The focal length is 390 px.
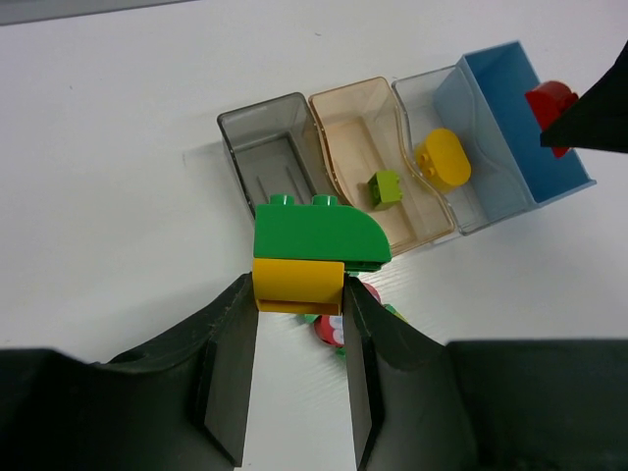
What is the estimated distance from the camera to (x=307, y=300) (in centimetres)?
13.6

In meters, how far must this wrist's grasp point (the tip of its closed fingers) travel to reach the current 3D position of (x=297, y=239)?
0.02

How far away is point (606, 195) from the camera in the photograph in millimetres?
460

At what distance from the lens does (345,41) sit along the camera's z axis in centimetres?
43.9

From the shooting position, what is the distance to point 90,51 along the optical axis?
0.38m

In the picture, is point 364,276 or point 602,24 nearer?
point 364,276

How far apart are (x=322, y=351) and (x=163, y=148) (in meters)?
0.25

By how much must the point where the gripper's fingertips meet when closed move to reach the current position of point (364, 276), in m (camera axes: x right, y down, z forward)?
(0.053, 0.022, 0.233)

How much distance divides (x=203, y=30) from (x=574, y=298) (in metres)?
0.50

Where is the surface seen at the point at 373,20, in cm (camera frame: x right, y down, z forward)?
(6.6, -25.6, 45.3)

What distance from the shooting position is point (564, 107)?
12.03 inches

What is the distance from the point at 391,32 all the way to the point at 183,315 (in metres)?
0.39

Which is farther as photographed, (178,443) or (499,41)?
(499,41)

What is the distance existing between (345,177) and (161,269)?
20.1cm

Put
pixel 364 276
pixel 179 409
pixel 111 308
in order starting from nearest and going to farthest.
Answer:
pixel 179 409
pixel 111 308
pixel 364 276

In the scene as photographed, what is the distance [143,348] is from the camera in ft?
0.26

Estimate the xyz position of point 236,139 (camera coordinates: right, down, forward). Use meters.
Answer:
(-0.078, -0.092, 0.369)

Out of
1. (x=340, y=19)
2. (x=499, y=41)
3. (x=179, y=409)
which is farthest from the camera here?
(x=499, y=41)

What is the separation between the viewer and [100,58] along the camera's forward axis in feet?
1.25

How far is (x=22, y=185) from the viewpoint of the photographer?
340 millimetres

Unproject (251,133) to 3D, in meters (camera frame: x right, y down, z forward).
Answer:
(-0.064, -0.098, 0.370)

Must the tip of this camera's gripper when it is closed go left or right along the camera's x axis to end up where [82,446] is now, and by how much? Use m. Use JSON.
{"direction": "left", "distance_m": 0.020}

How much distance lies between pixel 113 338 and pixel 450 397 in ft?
1.16

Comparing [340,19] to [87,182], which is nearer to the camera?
[87,182]

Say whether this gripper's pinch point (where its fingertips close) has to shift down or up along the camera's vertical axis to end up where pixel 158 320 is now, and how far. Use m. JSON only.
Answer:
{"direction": "down", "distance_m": 0.056}

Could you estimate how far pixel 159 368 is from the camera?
0.06 metres

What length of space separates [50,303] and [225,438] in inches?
12.25
